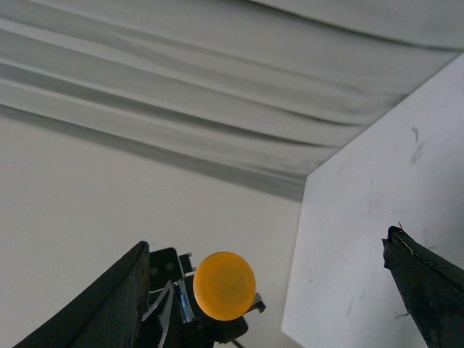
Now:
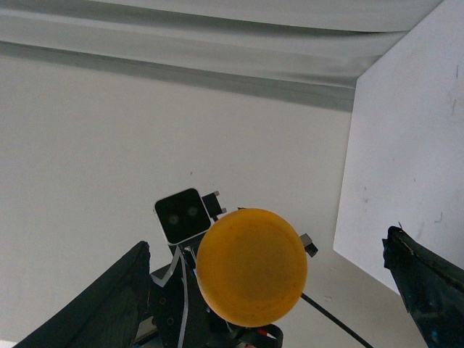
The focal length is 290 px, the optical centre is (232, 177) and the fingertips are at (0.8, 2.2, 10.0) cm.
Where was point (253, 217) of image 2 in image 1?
[228, 256]
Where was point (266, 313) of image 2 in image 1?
[231, 311]
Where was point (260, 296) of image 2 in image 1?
[229, 301]
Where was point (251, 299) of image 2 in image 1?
[223, 302]
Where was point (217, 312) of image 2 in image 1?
[203, 308]
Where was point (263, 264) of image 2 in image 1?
[232, 283]
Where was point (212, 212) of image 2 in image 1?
[184, 269]
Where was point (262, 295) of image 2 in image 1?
[230, 300]
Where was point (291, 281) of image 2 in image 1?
[246, 294]
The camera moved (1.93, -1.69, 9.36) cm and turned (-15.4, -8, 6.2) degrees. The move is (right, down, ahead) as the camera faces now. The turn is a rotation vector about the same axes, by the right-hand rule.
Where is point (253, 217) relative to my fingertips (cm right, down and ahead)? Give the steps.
Match in image 1: (228, 256)
Lens distortion: small
Without the rotation = (228, 256) rotated by (15.4, 8, -6.2) degrees = (272, 174)
Disparity in y = 174 - 217 = -43 px
Pixels from centre = 174 - 177 = -3 px
Depth = (focal length * move down - pixels from centre * move ahead) / disparity = (290 * (-1.69) - (-3) * 9.36) / (-43) = (-490.1 - (-28.08)) / (-43) = -462.02 / (-43) = 10.7 cm
Right of the camera = (x - centre x) * depth / focal length = (253 - 232) * 10.7 / 290 = 0.8 cm
Down from the camera = (y - centre y) * depth / focal length = (217 - 177) * 10.7 / 290 = 1.5 cm
From the fingertips = (right, down, depth) - fingertips = (0.8, 1.5, 10.7) - (0.8, 2.2, 10.0) = (0.0, -0.7, 0.7) cm
Between the fingers? maybe
